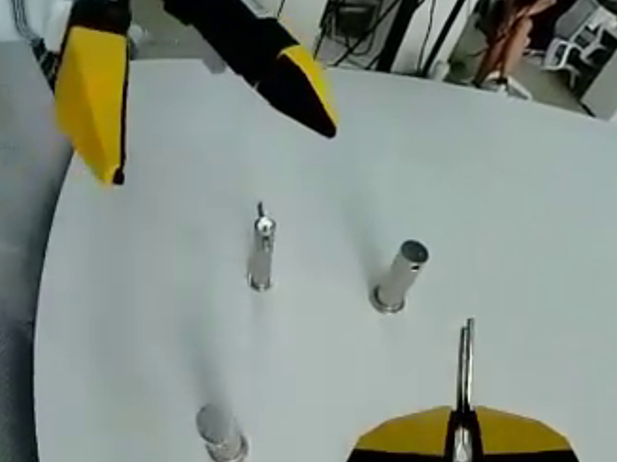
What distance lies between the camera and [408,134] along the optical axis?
45.4 centimetres

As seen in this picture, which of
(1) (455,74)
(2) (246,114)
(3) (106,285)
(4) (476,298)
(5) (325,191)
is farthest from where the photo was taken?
(1) (455,74)

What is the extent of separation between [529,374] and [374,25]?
7.971ft

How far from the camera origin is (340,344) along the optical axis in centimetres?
27.2

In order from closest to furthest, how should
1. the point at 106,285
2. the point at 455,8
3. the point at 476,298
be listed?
the point at 106,285
the point at 476,298
the point at 455,8

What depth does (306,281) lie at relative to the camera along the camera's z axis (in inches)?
11.86

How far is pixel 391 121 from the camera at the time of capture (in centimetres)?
46.5

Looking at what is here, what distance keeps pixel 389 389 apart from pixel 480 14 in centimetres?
277.1

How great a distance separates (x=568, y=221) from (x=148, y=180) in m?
0.467

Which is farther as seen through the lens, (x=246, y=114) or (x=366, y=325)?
(x=246, y=114)

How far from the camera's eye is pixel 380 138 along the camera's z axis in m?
0.438

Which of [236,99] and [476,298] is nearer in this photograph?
[476,298]

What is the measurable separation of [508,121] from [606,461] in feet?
1.624

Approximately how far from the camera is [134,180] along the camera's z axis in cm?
33.7

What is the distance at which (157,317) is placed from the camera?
0.858ft

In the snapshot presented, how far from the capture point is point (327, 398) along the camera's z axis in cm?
24.4

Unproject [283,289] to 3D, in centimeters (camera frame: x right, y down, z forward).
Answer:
(-1.9, 4.2, 29.4)

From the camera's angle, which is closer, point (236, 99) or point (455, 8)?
point (236, 99)

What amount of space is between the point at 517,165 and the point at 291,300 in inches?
14.20

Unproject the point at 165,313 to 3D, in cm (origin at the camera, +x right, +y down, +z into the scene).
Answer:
(-10.4, 5.5, 26.5)

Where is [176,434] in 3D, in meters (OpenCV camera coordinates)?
(-0.090, 0.119, 0.214)

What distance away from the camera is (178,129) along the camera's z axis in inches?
15.27

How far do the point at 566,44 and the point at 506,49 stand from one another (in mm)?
540
